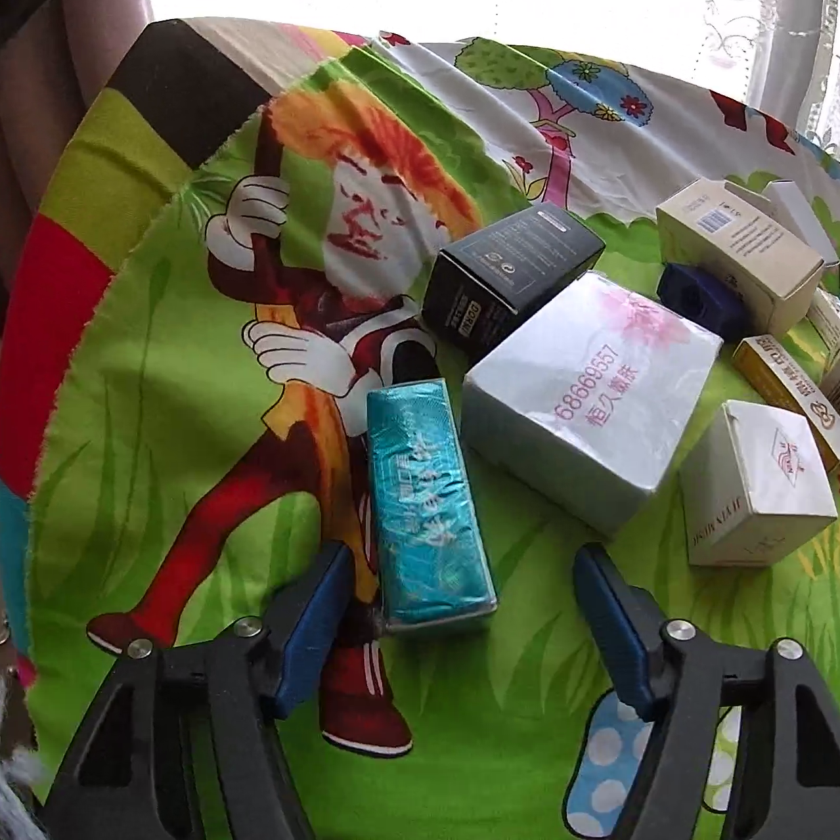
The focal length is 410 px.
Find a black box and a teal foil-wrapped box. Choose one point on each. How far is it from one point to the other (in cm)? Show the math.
Black box: at (509, 276), depth ≈ 14.1 cm
Teal foil-wrapped box: at (424, 506), depth ≈ 10.4 cm
Difference across the image ≈ 8.2 cm
Depth difference = 14.1 − 10.4 = 3.7 cm
Total distance = √(difference across the image² + depth difference²) = √(8.2² + 3.7²) = 9.0 cm
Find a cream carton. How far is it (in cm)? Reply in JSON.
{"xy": [739, 256], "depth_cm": 16.0}
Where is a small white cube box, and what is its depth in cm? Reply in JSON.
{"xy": [759, 486], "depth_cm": 9.1}
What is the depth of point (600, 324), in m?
0.136
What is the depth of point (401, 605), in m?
0.091
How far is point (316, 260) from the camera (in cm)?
13.1
